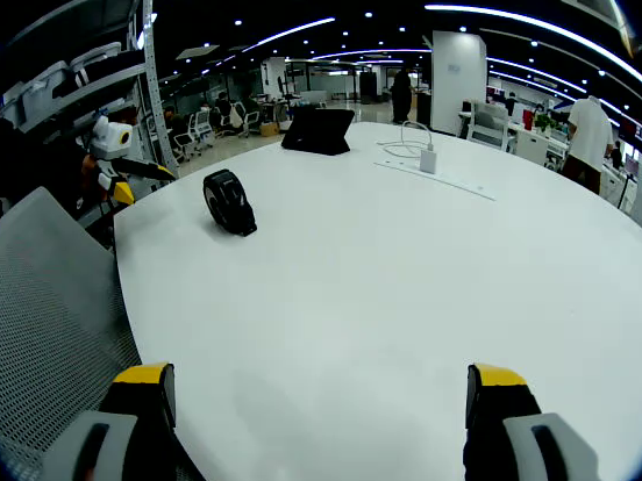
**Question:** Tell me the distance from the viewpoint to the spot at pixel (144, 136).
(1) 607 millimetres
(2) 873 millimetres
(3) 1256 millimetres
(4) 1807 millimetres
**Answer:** 3

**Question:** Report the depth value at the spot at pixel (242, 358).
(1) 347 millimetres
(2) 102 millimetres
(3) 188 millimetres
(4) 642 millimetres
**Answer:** 3

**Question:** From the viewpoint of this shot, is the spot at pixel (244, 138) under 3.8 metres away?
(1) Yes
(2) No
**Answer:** 2

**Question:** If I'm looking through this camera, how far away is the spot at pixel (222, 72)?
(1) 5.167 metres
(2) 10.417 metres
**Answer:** 1

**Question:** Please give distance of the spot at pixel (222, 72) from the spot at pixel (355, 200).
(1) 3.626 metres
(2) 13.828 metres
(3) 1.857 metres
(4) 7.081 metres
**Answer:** 4

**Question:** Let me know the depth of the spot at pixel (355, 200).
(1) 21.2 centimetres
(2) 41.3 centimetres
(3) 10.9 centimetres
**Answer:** 2

